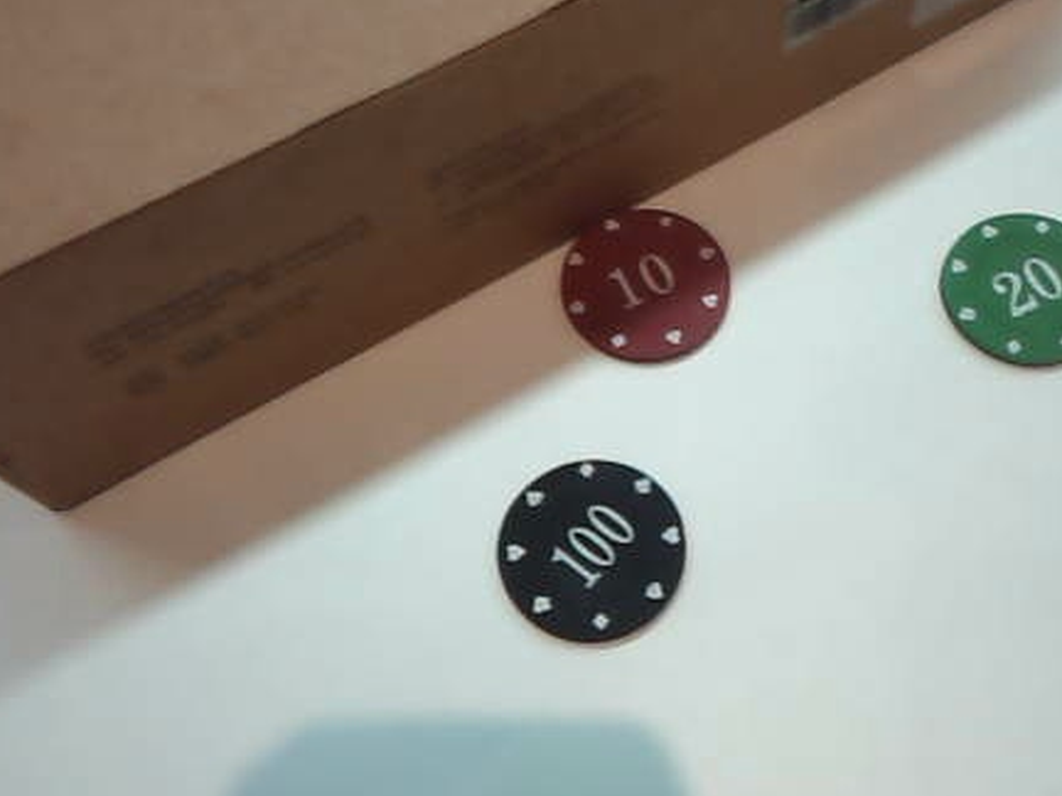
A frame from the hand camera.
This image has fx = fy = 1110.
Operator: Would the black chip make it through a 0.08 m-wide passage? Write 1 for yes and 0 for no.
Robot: 1
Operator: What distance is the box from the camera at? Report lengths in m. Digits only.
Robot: 0.185
